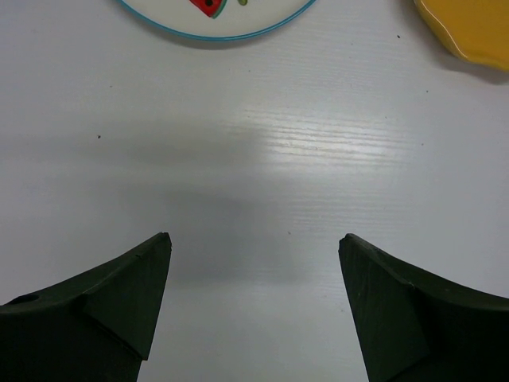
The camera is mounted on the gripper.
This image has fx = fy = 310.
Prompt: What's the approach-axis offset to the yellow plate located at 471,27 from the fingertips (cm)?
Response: About 16.6 centimeters, forward only.

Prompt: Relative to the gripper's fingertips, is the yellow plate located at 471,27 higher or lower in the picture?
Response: The yellow plate located at 471,27 is higher in the picture.

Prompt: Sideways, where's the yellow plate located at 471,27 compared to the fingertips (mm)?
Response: Roughly 164 millimeters to the right.

